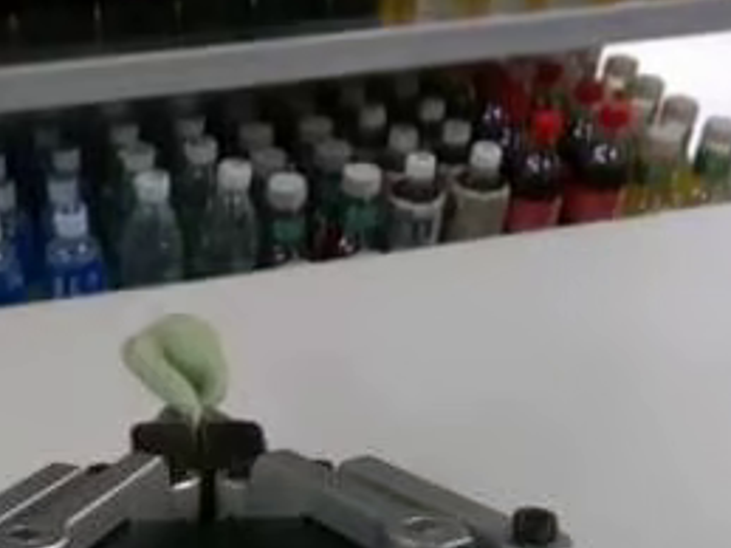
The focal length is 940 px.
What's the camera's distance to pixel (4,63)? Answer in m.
roughly 0.741m

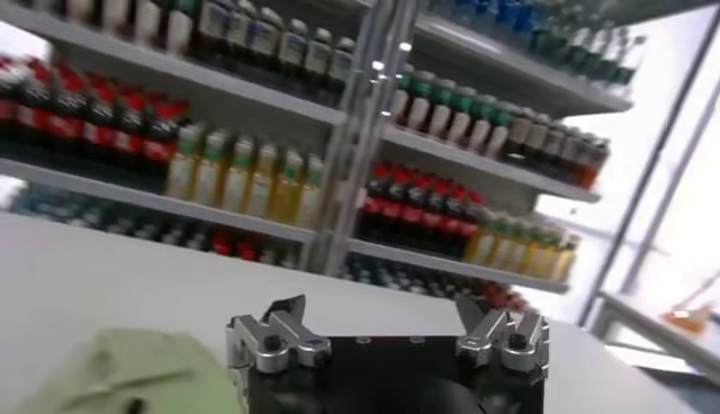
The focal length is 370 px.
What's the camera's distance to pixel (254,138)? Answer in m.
roughly 1.190m

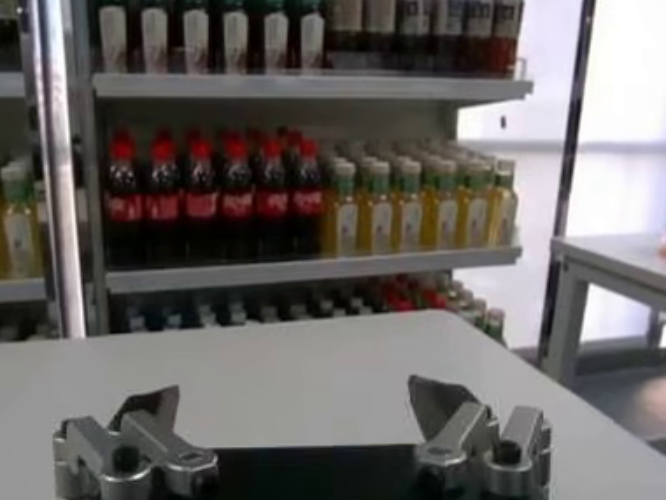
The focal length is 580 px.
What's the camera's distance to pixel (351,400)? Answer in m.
roughly 0.510m

